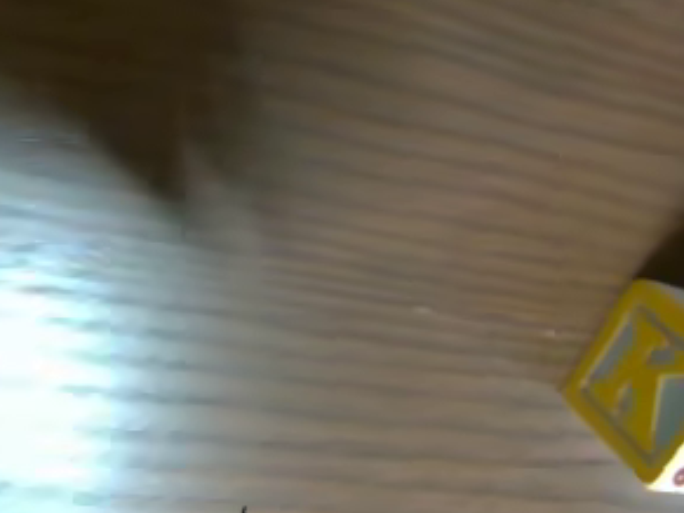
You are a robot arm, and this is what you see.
<question>I want to know how far the spot at pixel [64, 387] is from the spot at pixel [614, 335]. (Unit: millimetres)</question>
<answer>Straight line: 108 millimetres.</answer>
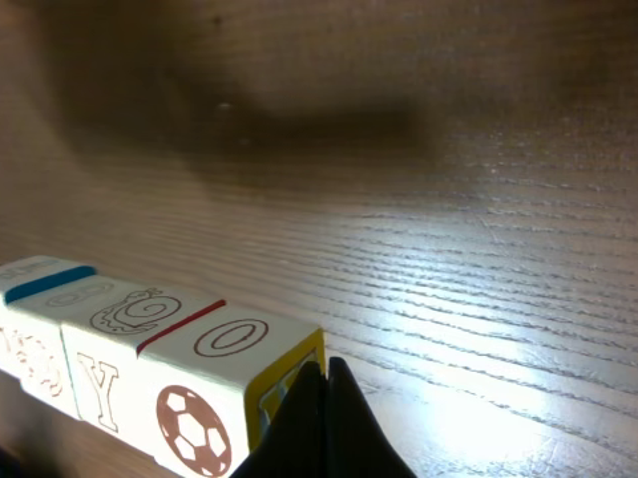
<question>I want to know how far the spot at pixel [165, 410] is from the spot at pixel [93, 41]. (Unit: millimetres)</question>
<answer>Straight line: 203 millimetres.</answer>
